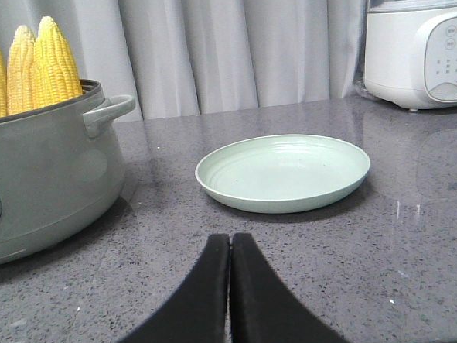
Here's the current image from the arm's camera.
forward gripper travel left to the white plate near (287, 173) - 33 cm.
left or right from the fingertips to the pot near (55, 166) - Left.
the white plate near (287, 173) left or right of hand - Right.
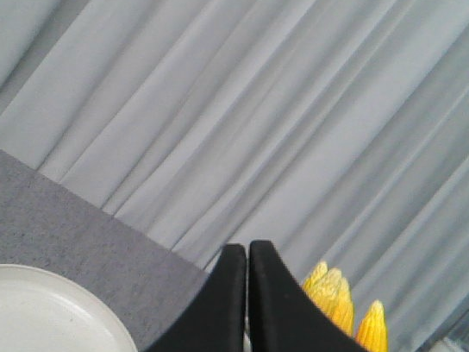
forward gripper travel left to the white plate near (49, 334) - 24 cm.
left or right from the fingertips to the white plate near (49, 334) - Left.
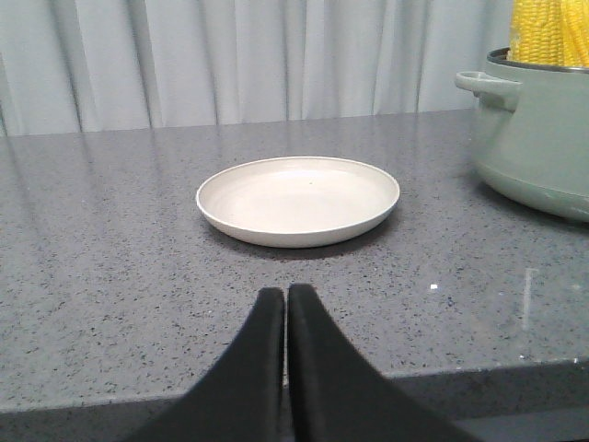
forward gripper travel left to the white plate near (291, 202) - 34 cm.
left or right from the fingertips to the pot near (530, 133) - Right.
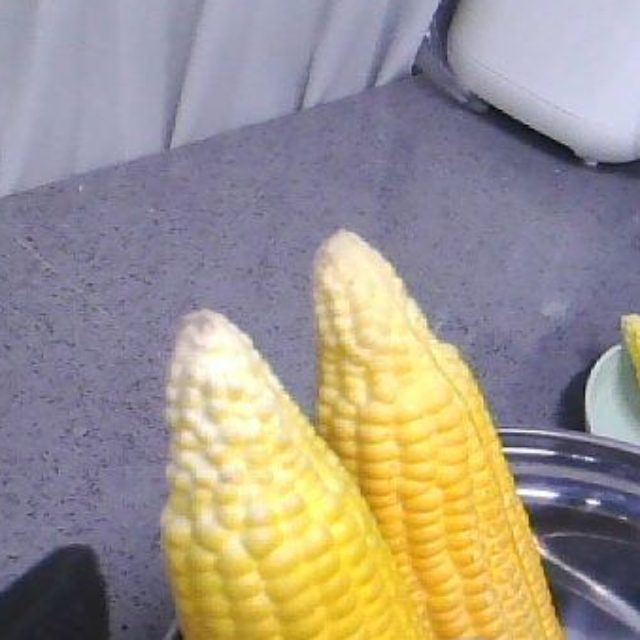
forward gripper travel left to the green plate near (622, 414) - 37 cm.
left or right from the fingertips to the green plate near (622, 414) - Right.
